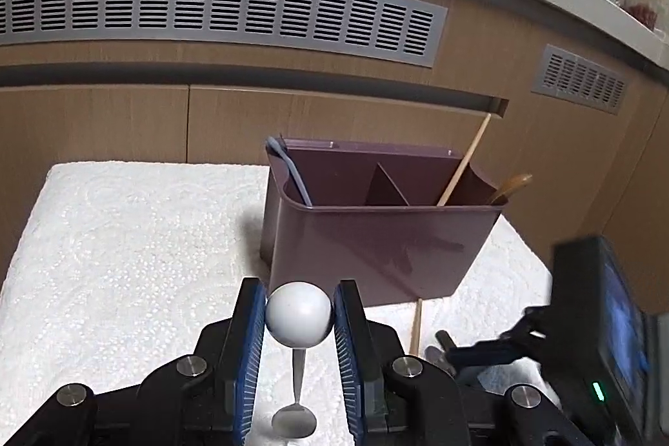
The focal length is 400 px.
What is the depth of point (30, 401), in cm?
18.3
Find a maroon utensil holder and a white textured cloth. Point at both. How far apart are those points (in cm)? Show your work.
Maroon utensil holder: at (375, 227), depth ≈ 26.0 cm
White textured cloth: at (131, 256), depth ≈ 31.3 cm
Offset across the image ≈ 19.4 cm
Depth offset = 31.3 − 26.0 = 5.3 cm
Straight-line distance = √(offset across the image² + depth offset²) = √(19.4² + 5.3²) = 20.1 cm
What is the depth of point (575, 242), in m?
0.16
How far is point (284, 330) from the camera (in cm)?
11.0
